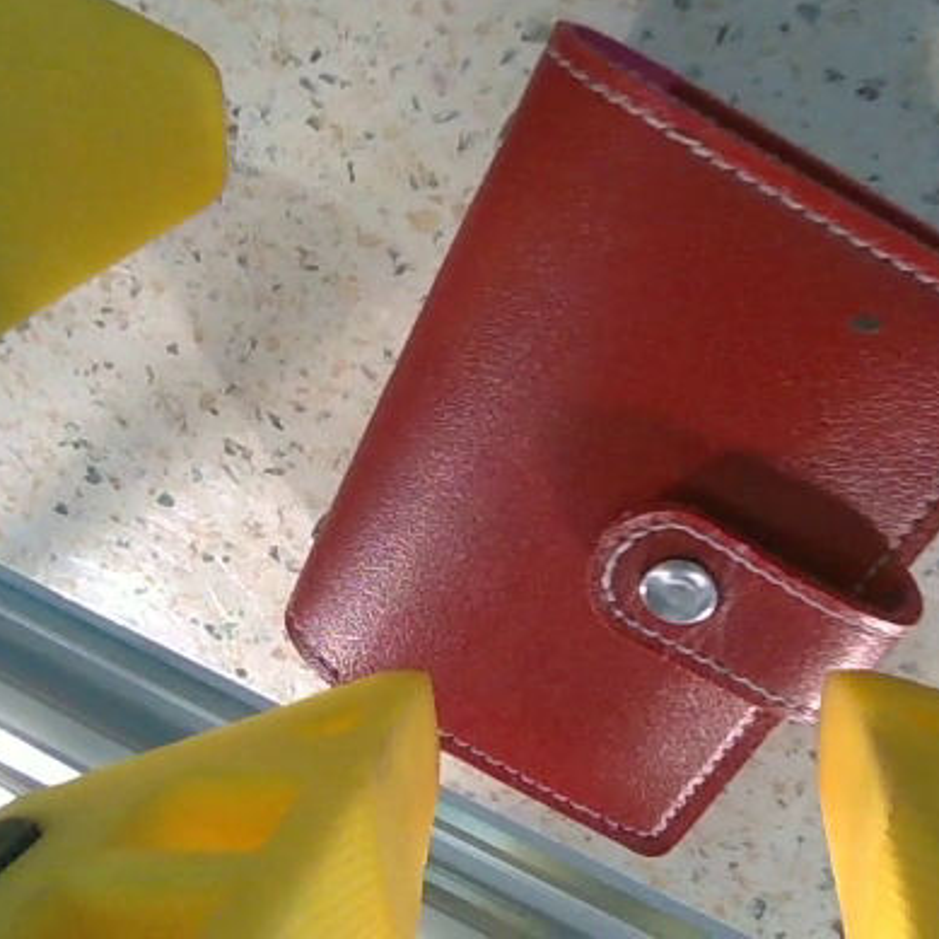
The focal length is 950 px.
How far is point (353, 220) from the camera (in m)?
0.147
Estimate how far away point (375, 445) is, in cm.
13.7
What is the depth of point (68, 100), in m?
0.078
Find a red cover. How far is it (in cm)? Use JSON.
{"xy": [691, 348], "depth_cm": 11.5}
